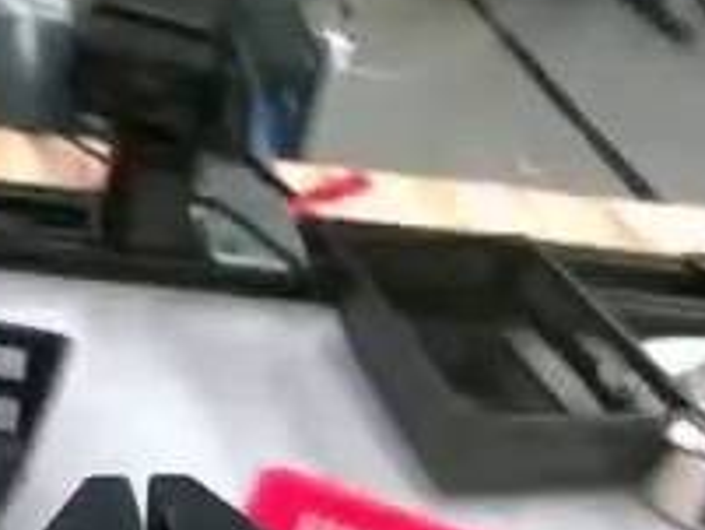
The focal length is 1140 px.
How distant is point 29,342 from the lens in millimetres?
451

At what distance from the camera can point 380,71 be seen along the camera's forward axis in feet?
10.778

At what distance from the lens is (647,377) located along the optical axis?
1.803 ft

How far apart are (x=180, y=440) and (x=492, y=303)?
0.665 ft

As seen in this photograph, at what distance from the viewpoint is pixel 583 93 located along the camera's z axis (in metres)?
3.482

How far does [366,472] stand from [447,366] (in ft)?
0.309

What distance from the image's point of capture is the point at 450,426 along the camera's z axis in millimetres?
498

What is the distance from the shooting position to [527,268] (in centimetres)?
62.7

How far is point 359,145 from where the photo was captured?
277.3 centimetres

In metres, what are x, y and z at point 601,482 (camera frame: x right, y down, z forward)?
(0.104, 0.095, 0.533)

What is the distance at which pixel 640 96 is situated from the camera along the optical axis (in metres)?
3.540

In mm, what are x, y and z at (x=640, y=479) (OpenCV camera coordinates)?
(122, 95, 544)

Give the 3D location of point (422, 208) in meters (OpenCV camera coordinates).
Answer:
(0.040, -0.035, 0.764)

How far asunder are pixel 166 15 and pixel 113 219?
0.387 ft

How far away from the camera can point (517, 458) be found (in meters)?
0.500
